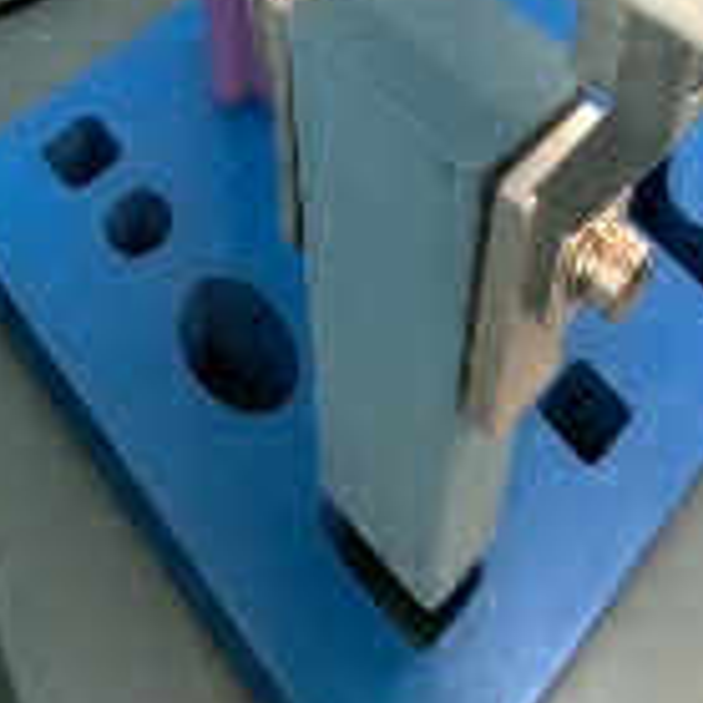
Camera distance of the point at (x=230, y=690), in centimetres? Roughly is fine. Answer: 25 cm
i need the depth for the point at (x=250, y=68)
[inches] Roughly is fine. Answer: 11 in
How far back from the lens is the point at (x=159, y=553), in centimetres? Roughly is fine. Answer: 26 cm
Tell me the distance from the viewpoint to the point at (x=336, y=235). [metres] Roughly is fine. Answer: 0.14 m
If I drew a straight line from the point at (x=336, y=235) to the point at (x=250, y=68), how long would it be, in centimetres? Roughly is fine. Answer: 16 cm
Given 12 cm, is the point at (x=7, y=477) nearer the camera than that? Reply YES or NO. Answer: NO
